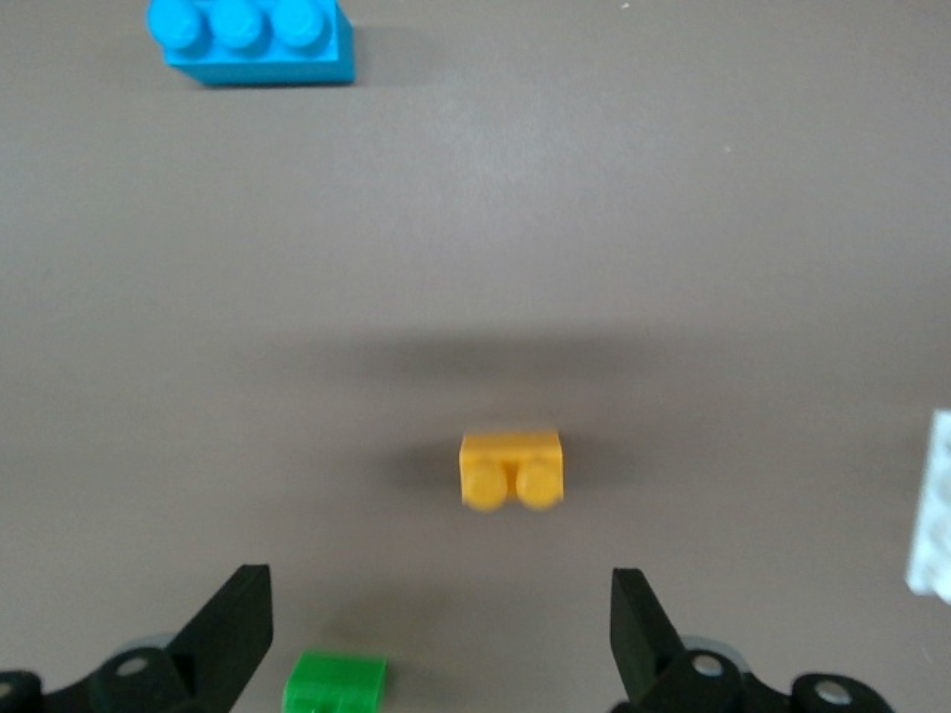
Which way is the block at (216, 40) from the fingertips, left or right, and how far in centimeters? left 12.9 cm
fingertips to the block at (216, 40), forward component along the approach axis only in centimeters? 15.6 cm
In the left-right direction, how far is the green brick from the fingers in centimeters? left 9.4 cm
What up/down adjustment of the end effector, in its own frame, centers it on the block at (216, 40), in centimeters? up 21.9 cm
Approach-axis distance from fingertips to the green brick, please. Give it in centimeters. 21.2 cm
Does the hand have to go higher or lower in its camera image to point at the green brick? down
